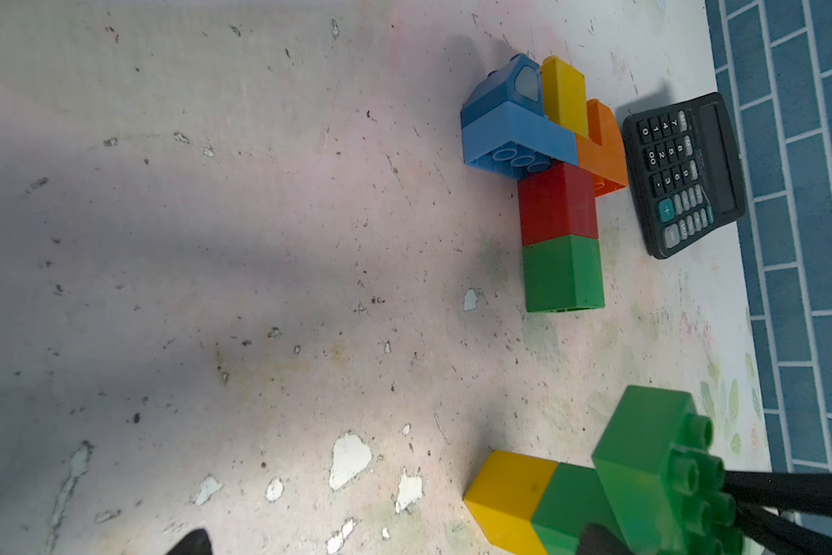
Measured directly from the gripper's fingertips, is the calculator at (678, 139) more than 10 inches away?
yes
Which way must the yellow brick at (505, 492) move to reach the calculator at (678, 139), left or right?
right
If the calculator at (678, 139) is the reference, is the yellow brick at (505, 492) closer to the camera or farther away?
closer
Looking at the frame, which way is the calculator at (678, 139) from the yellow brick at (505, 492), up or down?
up
